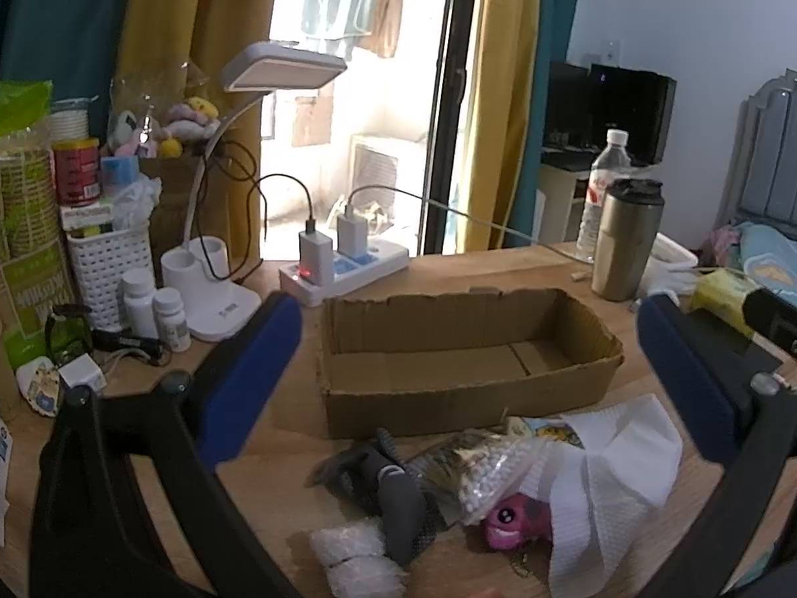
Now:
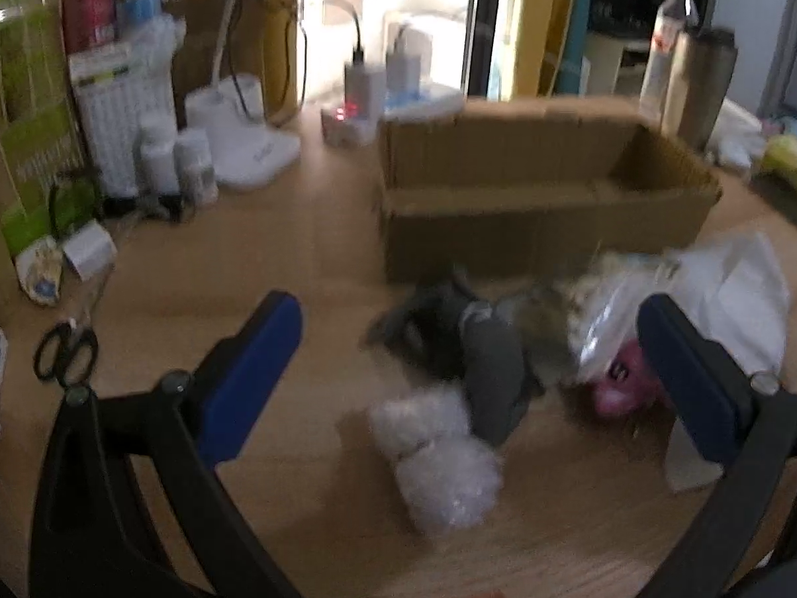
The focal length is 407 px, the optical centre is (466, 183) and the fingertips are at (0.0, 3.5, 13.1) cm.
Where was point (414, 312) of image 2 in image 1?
[346, 465]
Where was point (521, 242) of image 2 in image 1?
[435, 412]
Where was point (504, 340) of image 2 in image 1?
[411, 492]
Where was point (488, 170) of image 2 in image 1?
[419, 339]
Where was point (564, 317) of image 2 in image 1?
[459, 476]
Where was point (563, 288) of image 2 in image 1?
[462, 453]
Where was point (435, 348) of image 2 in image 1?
[362, 491]
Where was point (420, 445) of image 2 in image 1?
[344, 560]
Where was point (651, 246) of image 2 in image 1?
[558, 406]
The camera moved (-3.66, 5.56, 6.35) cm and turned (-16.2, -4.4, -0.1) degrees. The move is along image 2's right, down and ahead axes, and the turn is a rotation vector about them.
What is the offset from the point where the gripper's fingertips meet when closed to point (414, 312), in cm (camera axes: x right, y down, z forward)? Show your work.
Same point in image 1: (346, 465)
Lens distortion: too large to triangulate
Depth ≈ 21.3 cm
Right of the camera ≈ -2.9 cm
Down from the camera ≈ 7.1 cm
Offset = (right, down, depth) - fingertips = (-2.9, 7.1, 21.3) - (0.0, 3.5, 13.1) = (-2.9, 3.6, 8.2) cm
Between the fingers? no
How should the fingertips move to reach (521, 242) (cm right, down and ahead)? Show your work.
Same point in image 1: (435, 412)
Lens distortion: too large to triangulate
Depth ≈ 25.4 cm
Right of the camera = (x - centre x) × depth / focal length = (521 - 466) × 25.4 / 407 = 3.4 cm
Down from the camera = (y - centre y) × depth / focal length = (242 - 183) × 25.4 / 407 = 3.7 cm
Offset = (right, down, depth) - fingertips = (3.4, 3.7, 25.4) - (0.0, 3.5, 13.1) = (3.4, 0.2, 12.3) cm
Between the fingers? no
